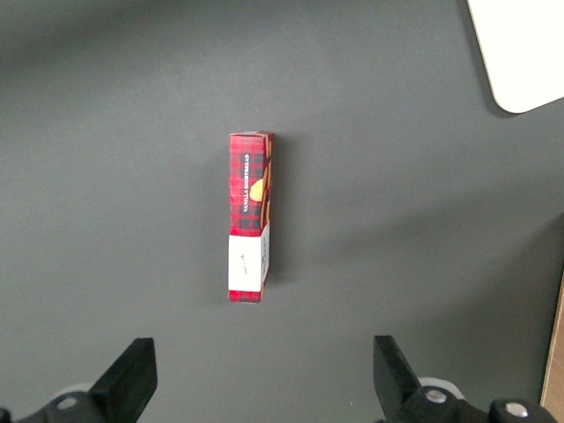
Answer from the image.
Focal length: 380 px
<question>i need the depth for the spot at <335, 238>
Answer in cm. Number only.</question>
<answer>54.5</answer>
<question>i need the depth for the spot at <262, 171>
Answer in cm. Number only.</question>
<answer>43.8</answer>
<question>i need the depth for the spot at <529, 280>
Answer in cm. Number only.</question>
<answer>53.6</answer>
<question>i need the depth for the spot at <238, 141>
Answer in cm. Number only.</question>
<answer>42.8</answer>
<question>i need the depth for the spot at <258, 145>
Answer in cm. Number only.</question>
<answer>43.0</answer>
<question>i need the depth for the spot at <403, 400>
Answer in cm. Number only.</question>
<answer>11.0</answer>
